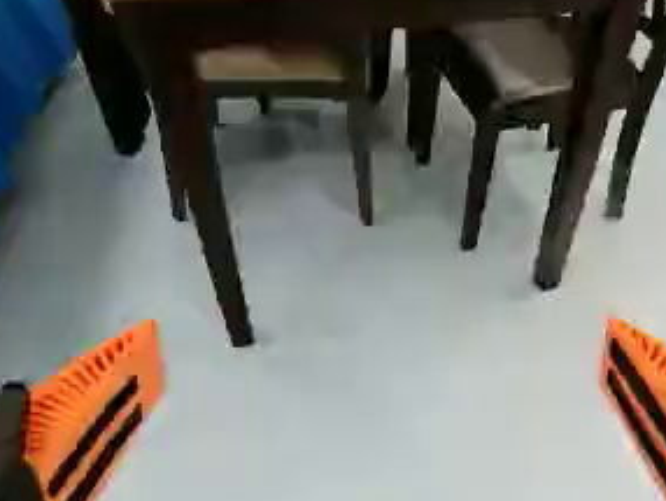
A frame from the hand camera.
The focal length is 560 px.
> What distance separates the spot at (466, 432) from the camera? I need it in inches. Just the number.
38.4
> What distance separates the spot at (59, 455) from the camera? I need it in inches. Just the number.
5.3
> What distance separates the spot at (413, 54) from the camera? I need it in inches. Just the number.
55.6
> What distance separates the spot at (101, 43) from the camera? I need it in inches. Just the number.
44.5
> What distance separates the spot at (366, 227) from the camera? I need it in inches. Just the number.
54.0
